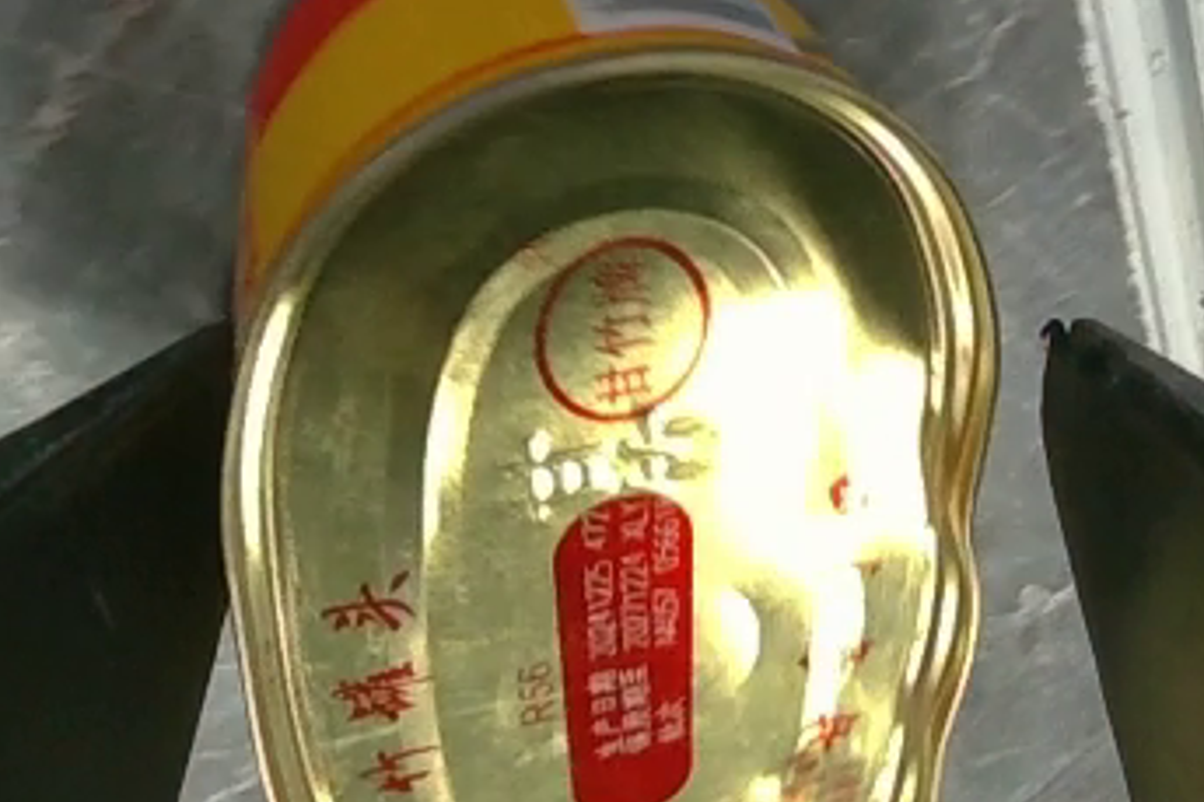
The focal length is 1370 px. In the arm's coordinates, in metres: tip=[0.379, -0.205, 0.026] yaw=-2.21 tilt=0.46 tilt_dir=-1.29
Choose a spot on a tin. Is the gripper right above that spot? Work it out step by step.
Tin: at (614, 415)
Where the gripper would land: (648, 365)
Offset right in the picture ≈ -0.012 m
Offset up in the picture ≈ 0.019 m (measured parallel to the ground, though from here the point appears below the landing spot)
Picture right, in the arm's axes = (cos(yaw), sin(yaw)) = (cos(-2.21), sin(-2.21)) = (-0.597, -0.803)
Picture up, in the arm's axes = (-sin(yaw), cos(yaw)) = (0.803, -0.597)
Move = offset right · picture right + offset up · picture up = -0.012 · (-0.597, -0.803) + 0.019 · (0.803, -0.597) = (0.022, -0.002) m
New position = tip + move = (0.379, -0.205) + (0.022, -0.002) = (0.401, -0.207) m
Length of the move = √(0.022² + (-0.002)²) = 0.022 m
Lined up (within 0.02 m)? 0.022 ≥ 0.02, so no
